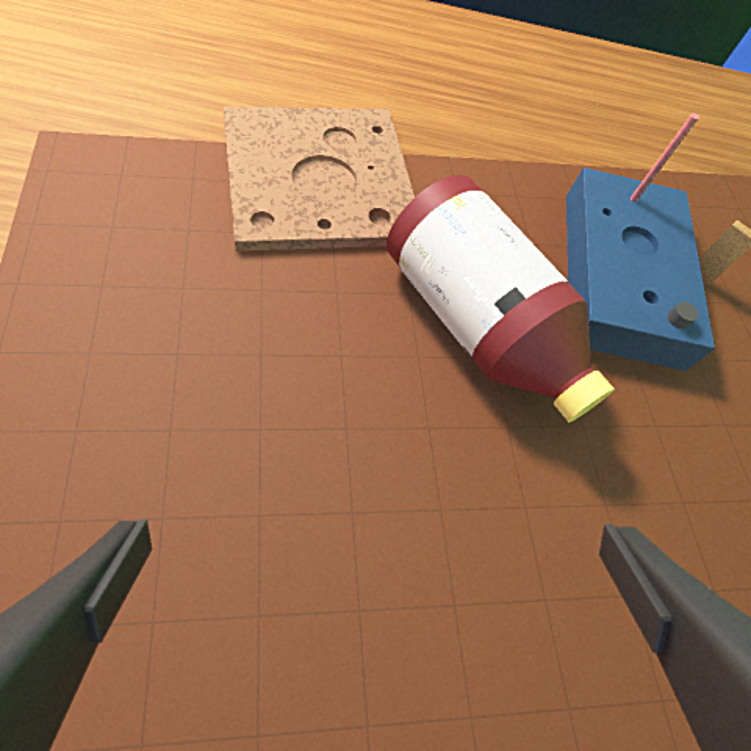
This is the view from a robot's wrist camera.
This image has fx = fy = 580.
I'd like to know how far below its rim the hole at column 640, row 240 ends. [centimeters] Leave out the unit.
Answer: 0.6
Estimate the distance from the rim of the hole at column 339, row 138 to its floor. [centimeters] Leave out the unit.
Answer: 0.4
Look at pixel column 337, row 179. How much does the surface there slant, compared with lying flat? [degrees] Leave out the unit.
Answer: 0
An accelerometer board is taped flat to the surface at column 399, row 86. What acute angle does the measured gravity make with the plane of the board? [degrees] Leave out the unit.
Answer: 90
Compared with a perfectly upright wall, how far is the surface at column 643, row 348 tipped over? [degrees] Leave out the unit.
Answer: 0
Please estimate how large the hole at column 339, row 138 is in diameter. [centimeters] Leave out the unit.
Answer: 2.6
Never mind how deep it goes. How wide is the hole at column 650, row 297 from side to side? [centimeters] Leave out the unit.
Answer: 1.1
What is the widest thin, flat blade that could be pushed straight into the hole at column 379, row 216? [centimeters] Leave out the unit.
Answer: 1.6
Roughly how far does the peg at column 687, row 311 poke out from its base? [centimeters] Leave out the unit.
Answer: 0.9
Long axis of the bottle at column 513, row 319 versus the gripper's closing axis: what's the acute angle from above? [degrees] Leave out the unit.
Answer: 57
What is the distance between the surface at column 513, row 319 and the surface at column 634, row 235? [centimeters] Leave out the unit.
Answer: 16.7
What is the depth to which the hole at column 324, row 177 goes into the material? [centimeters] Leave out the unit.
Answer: 0.5
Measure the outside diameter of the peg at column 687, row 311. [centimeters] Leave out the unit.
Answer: 1.5
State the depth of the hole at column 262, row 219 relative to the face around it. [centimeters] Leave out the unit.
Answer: 0.5
